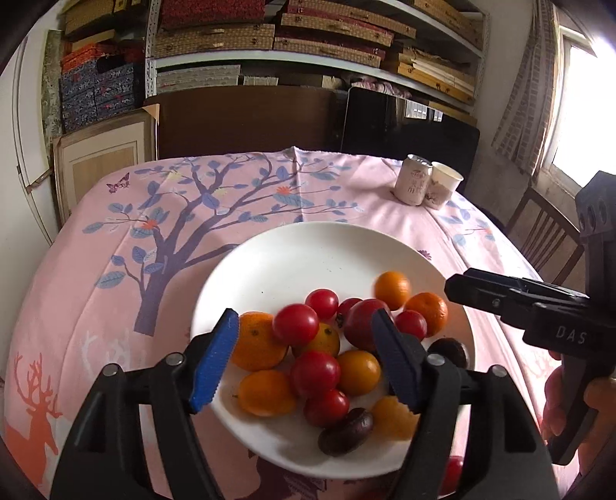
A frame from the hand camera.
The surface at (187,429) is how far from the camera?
Approximately 1.7 in.
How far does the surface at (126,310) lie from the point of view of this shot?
Approximately 7.4 in.
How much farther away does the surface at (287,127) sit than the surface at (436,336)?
Approximately 30.9 in.
